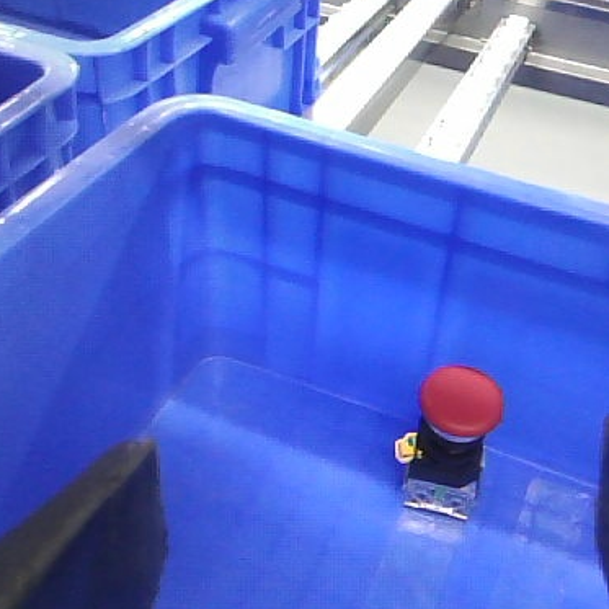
the red button near (461, 399) grasp width (m):
0.036
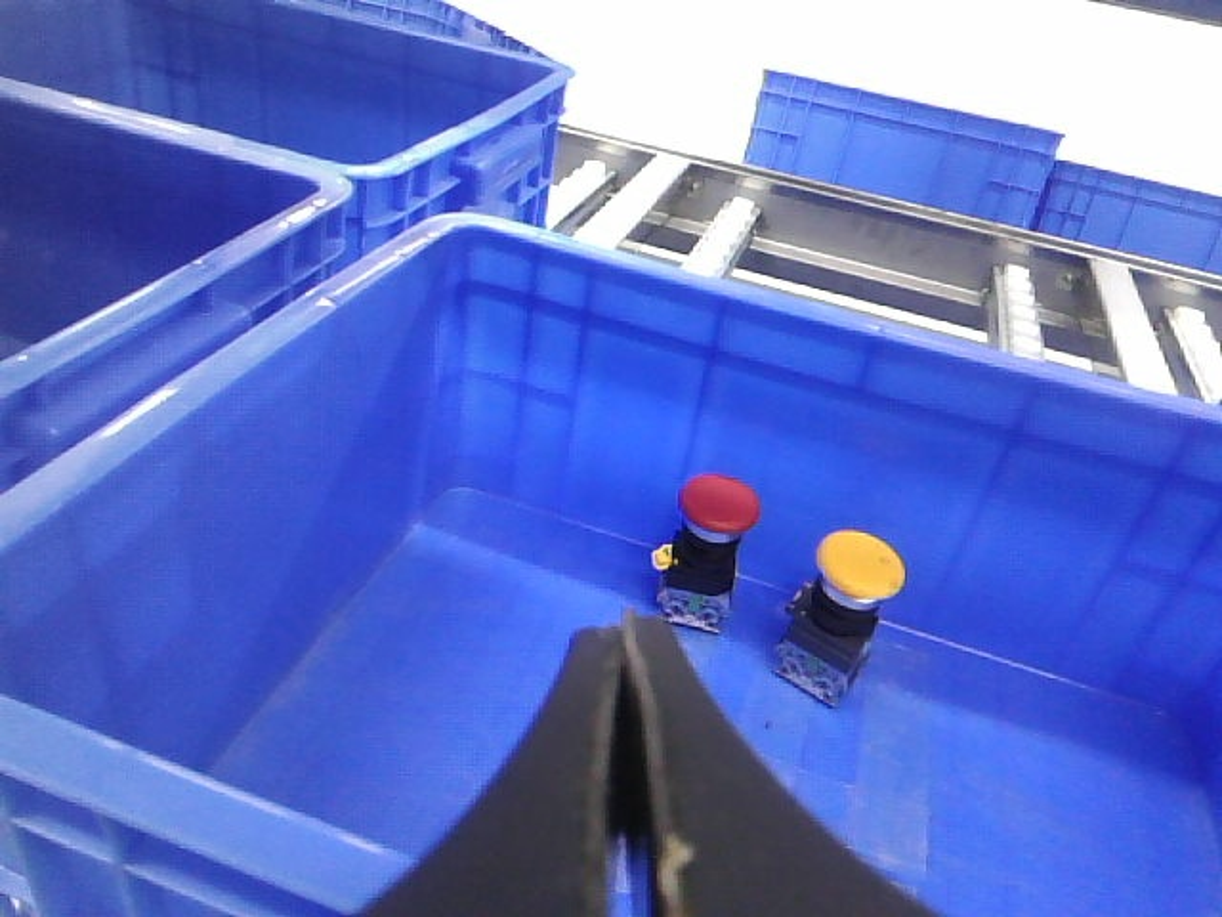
the yellow button near (860, 562) grasp width (m):
0.037
